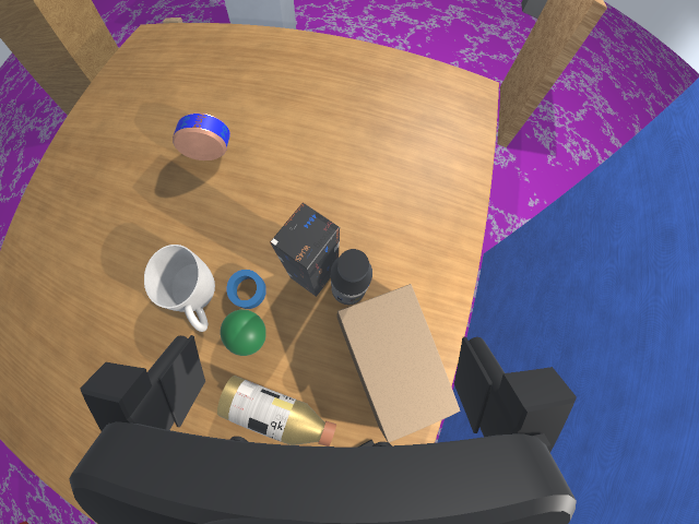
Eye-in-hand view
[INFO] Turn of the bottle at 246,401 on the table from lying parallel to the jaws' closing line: 19°
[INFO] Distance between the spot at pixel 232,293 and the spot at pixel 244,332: 6.9 cm
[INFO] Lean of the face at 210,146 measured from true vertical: 0°
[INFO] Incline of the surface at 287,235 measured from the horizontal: 0°
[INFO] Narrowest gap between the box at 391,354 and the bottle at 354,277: 0.9 cm
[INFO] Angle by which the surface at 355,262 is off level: 0°
